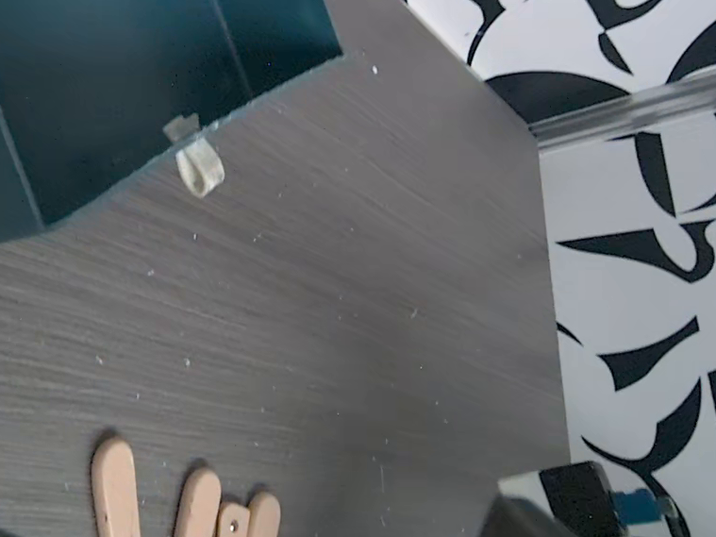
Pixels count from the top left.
**Question:** What is the true 3D distance from the surface at [430, 228] to the surface at [320, 389]?
**Answer:** 23.9 cm

**Question:** Which is nearer to us in this shot, the surface at [267, 457] or the surface at [94, 459]?
**Answer:** the surface at [94, 459]

**Question:** Depth reading at the surface at [430, 228]?
**Answer:** 65.9 cm

**Question:** What distance is the surface at [385, 288] from the camera at?
**Answer:** 57.0 cm

